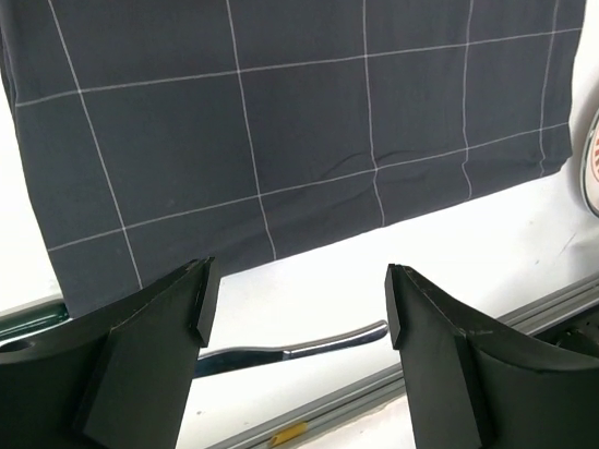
measured depth of the cloth at pixel x=296, y=101 = 31 cm
farther object (the point at x=573, y=62 | the point at x=122, y=313) = the point at x=573, y=62
the point at x=256, y=364 distance from viewpoint = 38 cm
closer one (the point at x=83, y=183, the point at x=373, y=354) = the point at x=83, y=183
proximity winner the point at x=122, y=282 vs the point at x=268, y=420 = the point at x=122, y=282
